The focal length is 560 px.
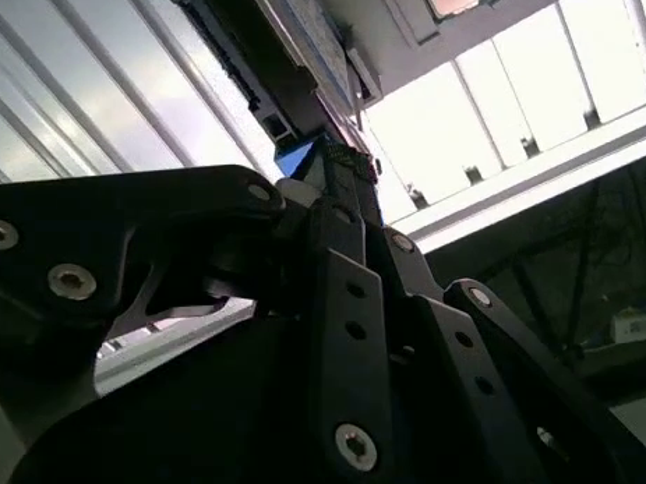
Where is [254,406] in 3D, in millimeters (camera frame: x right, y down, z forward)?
(-9, 21, 73)

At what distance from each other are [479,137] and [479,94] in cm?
3.0

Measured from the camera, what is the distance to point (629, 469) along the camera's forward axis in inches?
3.44

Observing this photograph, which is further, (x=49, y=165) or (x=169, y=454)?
(x=49, y=165)

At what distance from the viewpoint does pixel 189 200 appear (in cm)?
9.9

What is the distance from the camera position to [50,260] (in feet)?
0.241

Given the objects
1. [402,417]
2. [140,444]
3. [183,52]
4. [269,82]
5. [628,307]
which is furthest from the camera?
[628,307]

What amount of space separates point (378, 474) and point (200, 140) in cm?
32.1

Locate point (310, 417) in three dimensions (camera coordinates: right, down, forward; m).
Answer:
(-0.002, 0.021, 0.066)

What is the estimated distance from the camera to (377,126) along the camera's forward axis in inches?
13.96

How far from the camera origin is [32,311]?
0.218ft

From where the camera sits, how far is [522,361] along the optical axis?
10.6cm

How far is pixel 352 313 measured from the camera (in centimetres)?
8.8

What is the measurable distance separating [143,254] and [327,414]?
0.043 meters

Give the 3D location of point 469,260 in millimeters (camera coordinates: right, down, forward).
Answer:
(373, 45, 1437)

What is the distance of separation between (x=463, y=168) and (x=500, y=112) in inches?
1.73

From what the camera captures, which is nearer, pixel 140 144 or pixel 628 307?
pixel 140 144

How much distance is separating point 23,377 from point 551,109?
1.139 ft

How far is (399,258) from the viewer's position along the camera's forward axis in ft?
0.394

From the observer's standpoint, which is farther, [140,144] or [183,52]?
[140,144]

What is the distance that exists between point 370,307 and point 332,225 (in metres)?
0.027

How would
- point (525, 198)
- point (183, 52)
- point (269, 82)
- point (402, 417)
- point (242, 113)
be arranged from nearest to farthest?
point (402, 417), point (269, 82), point (183, 52), point (242, 113), point (525, 198)

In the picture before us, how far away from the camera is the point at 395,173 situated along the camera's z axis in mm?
376
